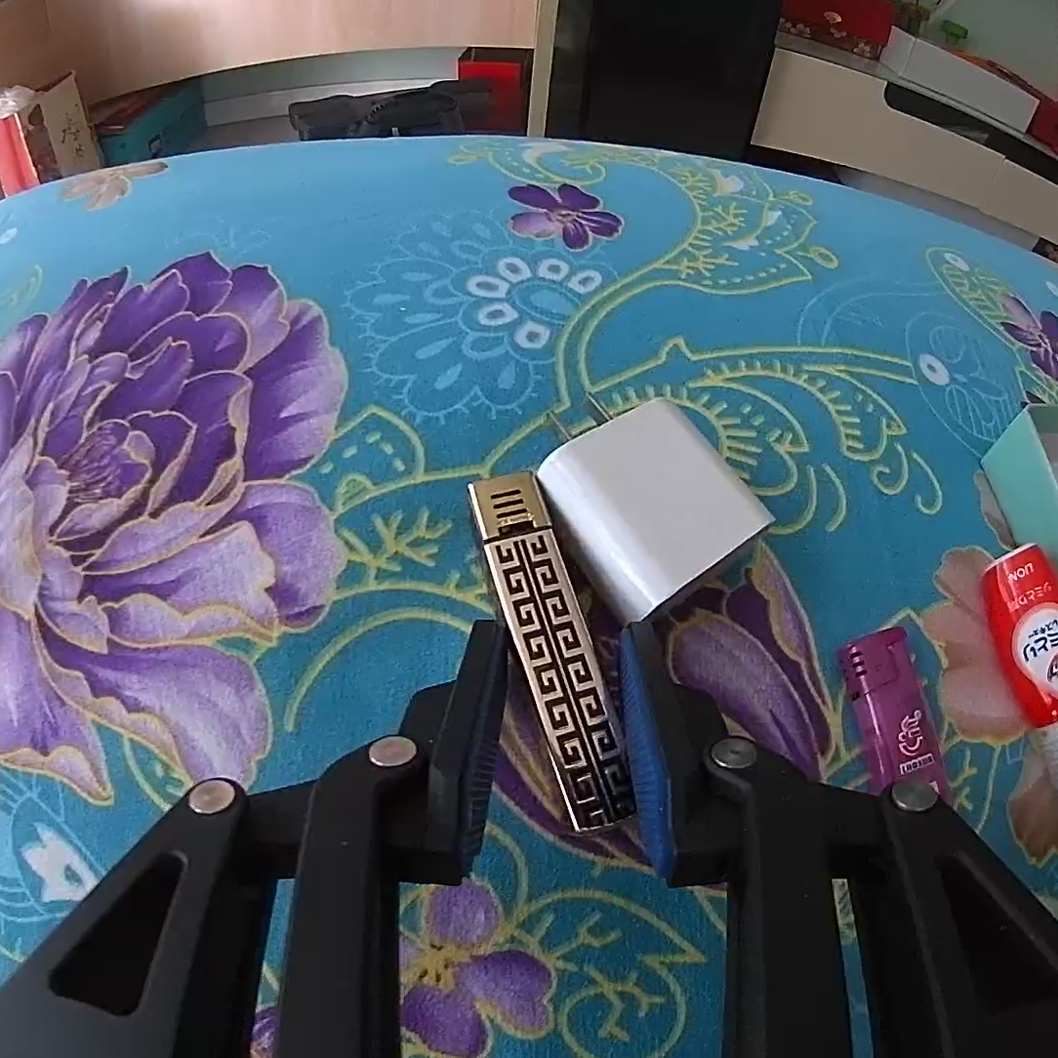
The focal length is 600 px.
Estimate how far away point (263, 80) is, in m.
1.127
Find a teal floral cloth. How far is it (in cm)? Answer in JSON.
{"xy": [118, 513], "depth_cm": 13.7}
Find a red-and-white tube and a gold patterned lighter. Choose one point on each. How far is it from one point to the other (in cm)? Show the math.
Red-and-white tube: pixel (1030, 610), depth ≈ 12.8 cm
Gold patterned lighter: pixel (531, 584), depth ≈ 12.5 cm
Difference across the image ≈ 14.0 cm
Depth difference = 12.8 - 12.5 = 0.3 cm
Total distance = sqrt(difference across the image^2 + depth difference^2) = sqrt(14.0^2 + 0.3^2) = 14.0 cm
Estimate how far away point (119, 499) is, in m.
0.140
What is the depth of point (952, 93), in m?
0.900
